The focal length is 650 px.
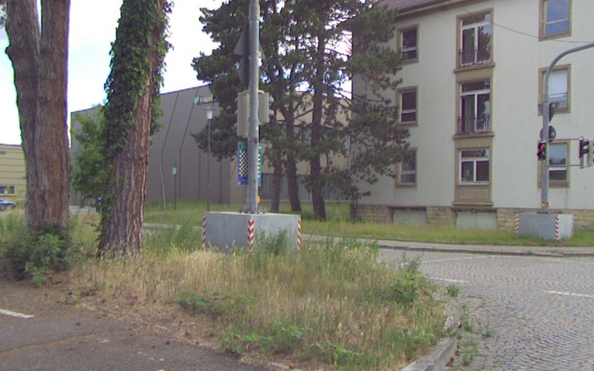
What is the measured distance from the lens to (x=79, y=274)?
29.5ft

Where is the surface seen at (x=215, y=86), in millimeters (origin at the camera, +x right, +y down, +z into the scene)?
(-4495, -5216, 35291)

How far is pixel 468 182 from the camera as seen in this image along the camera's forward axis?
3595cm

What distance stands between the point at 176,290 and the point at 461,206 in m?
30.7

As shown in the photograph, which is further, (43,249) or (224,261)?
(224,261)

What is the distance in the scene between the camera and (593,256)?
18400 mm

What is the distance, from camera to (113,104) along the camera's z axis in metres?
10.3

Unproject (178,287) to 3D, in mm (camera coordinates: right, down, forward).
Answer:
(-1520, 1255, 8207)

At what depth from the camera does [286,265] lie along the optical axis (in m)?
10.00

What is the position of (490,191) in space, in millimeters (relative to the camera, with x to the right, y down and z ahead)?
(9954, 310, 35098)

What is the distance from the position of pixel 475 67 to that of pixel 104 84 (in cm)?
2879

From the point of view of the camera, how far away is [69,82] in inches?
402

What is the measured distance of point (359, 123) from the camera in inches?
1329

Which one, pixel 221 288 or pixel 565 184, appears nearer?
pixel 221 288

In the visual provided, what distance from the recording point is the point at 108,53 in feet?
32.7

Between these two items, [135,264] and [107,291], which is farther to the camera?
[135,264]

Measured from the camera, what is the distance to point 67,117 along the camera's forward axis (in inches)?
408

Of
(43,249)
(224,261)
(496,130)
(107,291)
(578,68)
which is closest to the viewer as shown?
(107,291)

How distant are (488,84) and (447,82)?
364 cm

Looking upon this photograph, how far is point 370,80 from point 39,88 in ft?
105

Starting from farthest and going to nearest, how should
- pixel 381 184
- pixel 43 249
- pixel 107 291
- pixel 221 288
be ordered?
1. pixel 381 184
2. pixel 43 249
3. pixel 107 291
4. pixel 221 288

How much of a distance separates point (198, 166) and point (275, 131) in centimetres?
2059

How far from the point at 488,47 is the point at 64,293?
3517cm
